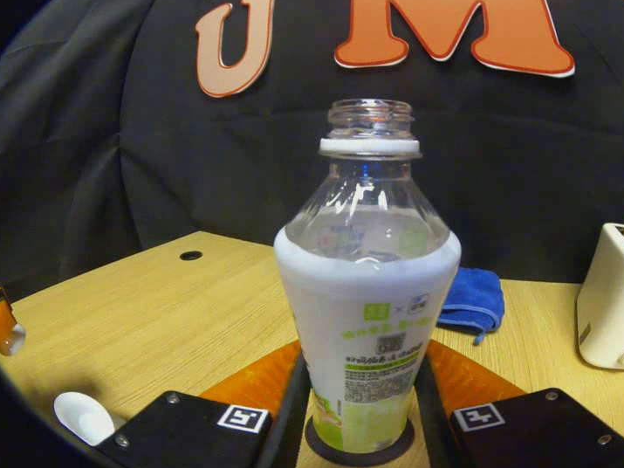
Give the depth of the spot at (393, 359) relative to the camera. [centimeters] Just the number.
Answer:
8.0
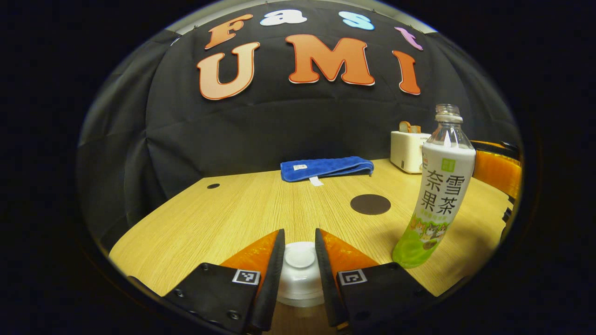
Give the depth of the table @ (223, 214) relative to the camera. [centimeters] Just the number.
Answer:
31.9
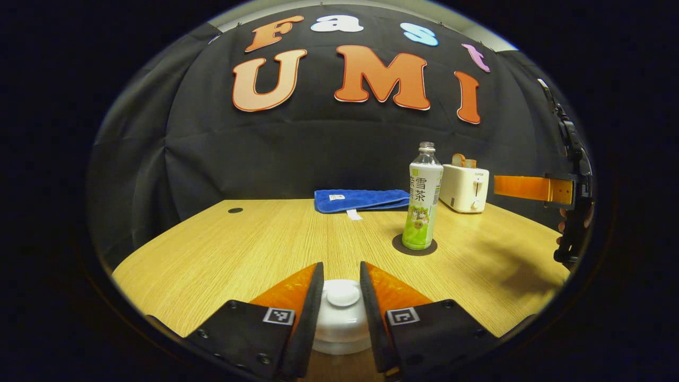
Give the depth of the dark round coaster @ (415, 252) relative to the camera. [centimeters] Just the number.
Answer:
27.5
